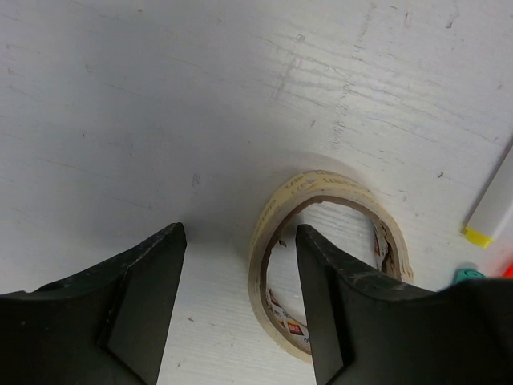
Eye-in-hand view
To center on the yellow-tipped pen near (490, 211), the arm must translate right.
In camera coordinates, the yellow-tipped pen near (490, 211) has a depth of 0.15 m.
